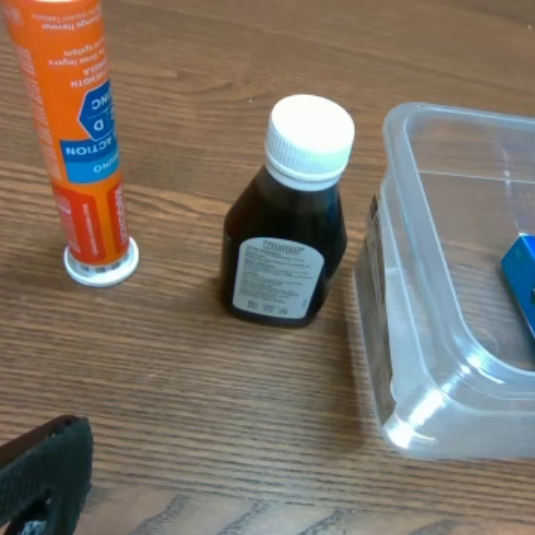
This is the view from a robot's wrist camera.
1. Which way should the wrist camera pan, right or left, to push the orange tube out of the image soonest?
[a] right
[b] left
[a] right
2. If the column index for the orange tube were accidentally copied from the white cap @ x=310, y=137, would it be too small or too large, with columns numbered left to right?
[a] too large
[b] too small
[a] too large
